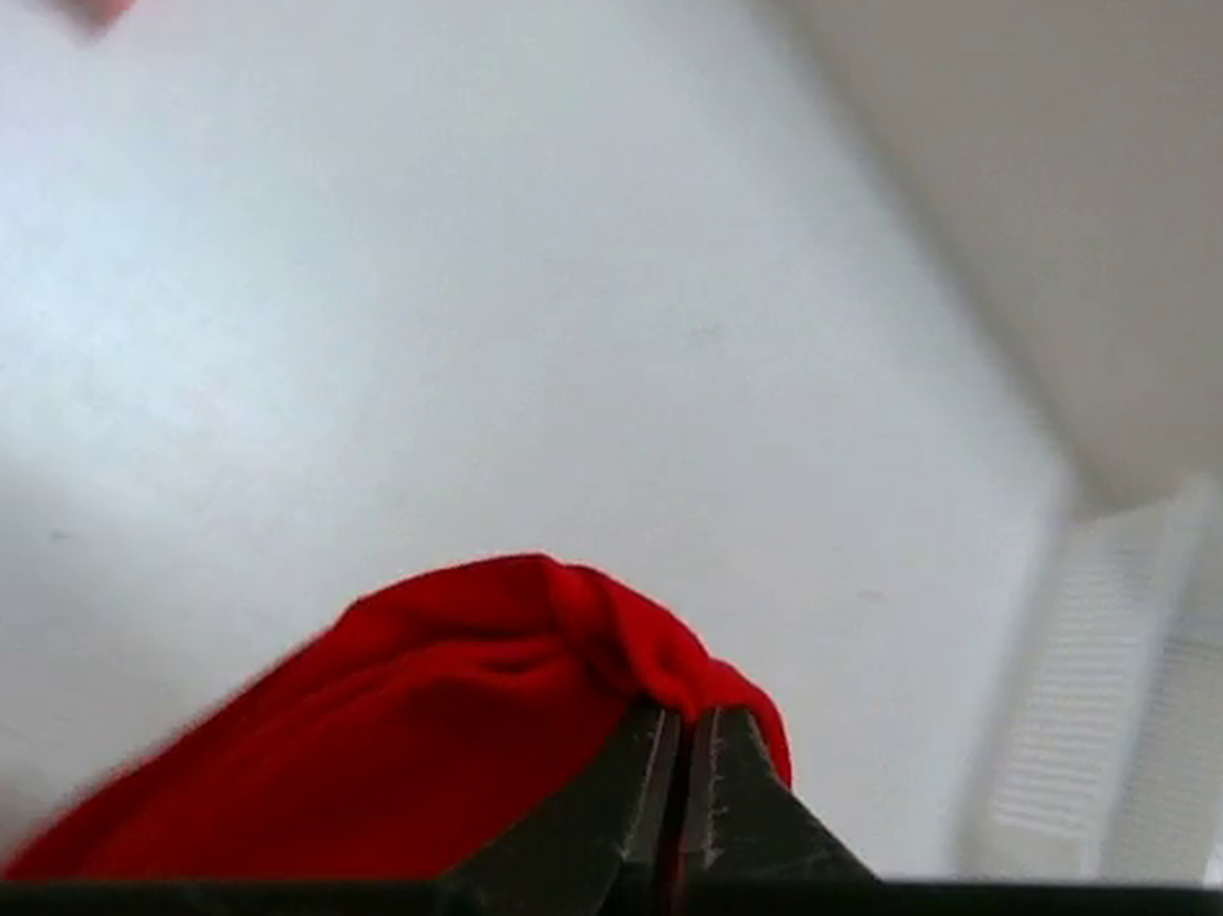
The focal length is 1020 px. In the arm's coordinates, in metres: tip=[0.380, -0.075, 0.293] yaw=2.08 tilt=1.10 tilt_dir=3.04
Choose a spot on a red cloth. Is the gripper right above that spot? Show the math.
Red cloth: at (466, 687)
Spot straight below the gripper: (91, 611)
Gap right in the picture ≈ -0.019 m (measured in the arm's xy plane; from this camera angle, the point appears right of the landing spot)
Gap up in the picture ≈ 0.003 m
Picture right, in the arm's axes = (cos(yaw), sin(yaw)) = (cos(2.08), sin(2.08)) = (-0.487, 0.873)
Picture up, in the arm's axes = (-sin(yaw), cos(yaw)) = (-0.873, -0.487)
Move = gap right × picture right + gap up × picture up = -0.019 × (-0.487, 0.873) + 0.003 × (-0.873, -0.487) = (0.007, -0.018) m
New position = tip + move = (0.380, -0.075) + (0.007, -0.018) = (0.387, -0.093) m
Length of the move = √(0.007² + (-0.018)²) = 0.019 m
Lined up (within 0.02 m)? 0.019 < 0.02, so yes
